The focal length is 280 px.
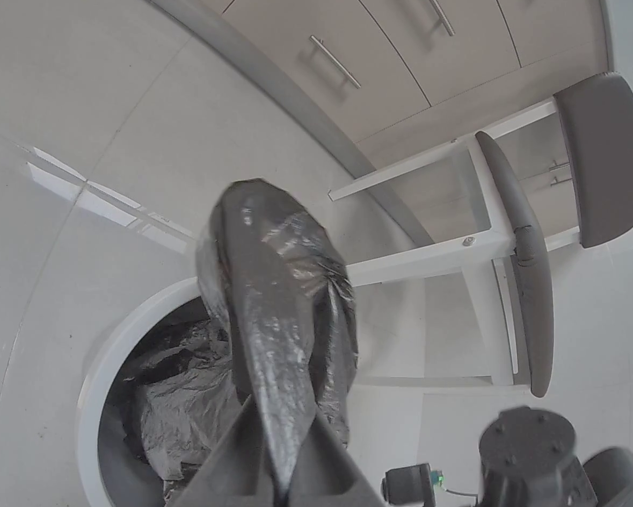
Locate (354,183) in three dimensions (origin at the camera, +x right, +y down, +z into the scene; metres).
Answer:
(0.102, -0.183, 0.722)

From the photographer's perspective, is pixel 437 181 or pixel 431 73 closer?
pixel 431 73

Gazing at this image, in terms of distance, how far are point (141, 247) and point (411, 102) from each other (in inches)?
24.79

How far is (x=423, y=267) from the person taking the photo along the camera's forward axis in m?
0.349

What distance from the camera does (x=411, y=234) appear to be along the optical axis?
3.840ft

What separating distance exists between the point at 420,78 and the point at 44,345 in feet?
2.614

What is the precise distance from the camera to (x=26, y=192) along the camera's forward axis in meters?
0.234

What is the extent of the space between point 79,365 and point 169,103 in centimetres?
46.2

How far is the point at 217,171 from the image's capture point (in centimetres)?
49.1

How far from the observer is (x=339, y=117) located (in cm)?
65.1

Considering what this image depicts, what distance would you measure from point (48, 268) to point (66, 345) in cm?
10.1

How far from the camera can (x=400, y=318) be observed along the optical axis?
3.280ft

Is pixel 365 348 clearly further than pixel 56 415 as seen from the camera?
Yes

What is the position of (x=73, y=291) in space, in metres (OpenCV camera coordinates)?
(-0.306, 0.051, 0.271)

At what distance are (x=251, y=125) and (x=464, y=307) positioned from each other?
107.5cm

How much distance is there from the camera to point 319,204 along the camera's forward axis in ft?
2.400

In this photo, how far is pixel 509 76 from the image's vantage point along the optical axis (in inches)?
18.65

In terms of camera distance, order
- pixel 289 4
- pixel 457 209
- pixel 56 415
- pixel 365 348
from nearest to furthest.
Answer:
pixel 56 415
pixel 289 4
pixel 365 348
pixel 457 209

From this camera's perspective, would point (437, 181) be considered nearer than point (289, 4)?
No

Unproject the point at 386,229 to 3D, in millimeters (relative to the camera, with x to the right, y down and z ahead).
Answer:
(268, -91, 1054)

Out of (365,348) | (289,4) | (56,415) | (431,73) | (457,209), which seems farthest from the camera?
(457,209)

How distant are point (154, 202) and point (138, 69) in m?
0.269

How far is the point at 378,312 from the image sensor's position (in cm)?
87.4
